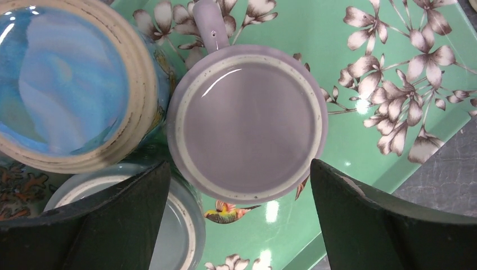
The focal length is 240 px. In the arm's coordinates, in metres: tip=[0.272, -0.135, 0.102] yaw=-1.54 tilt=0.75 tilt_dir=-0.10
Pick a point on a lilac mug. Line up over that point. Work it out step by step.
Lilac mug: at (247, 123)
Where the gripper would land: (238, 164)
Offset right in the image: about 0.006 m
Offset up in the image: about 0.026 m
Image right, in the arm's axes = (cos(yaw), sin(yaw)) = (cos(-1.54), sin(-1.54)) = (0.031, -1.000)
Image up, in the arm's axes = (-sin(yaw), cos(yaw)) = (1.000, 0.031)
Move = offset right * image right + offset up * image up = 0.006 * (0.031, -1.000) + 0.026 * (1.000, 0.031) = (0.026, -0.005) m
Goal = tip + move = (0.272, -0.135) + (0.026, -0.005) = (0.298, -0.140) m
Distance to move = sqrt(0.026^2 + (-0.005)^2) = 0.026 m
Lined up already (within 0.02 m)? 0.026 >= 0.02, so no
